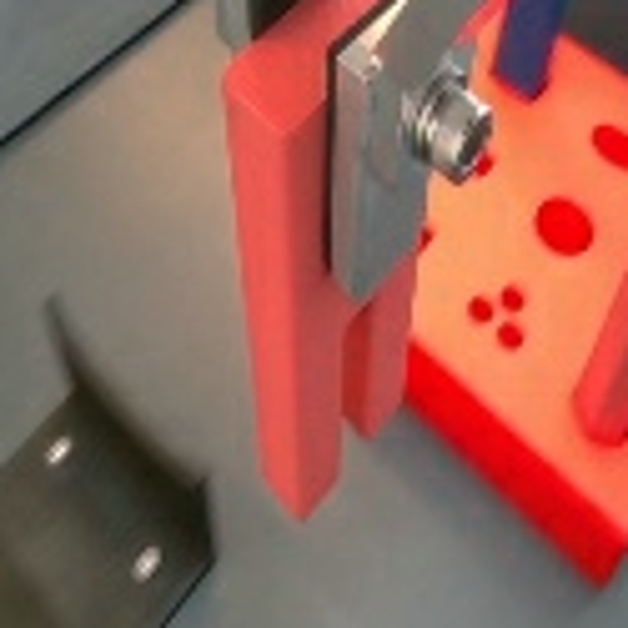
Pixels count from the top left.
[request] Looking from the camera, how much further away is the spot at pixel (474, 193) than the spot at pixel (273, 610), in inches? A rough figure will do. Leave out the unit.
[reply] 3
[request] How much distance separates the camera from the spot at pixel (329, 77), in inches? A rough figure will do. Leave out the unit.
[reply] 5
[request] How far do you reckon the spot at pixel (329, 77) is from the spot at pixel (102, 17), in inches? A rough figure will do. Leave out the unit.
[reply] 21
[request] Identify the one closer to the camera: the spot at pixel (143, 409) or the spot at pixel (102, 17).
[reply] spot at pixel (143, 409)
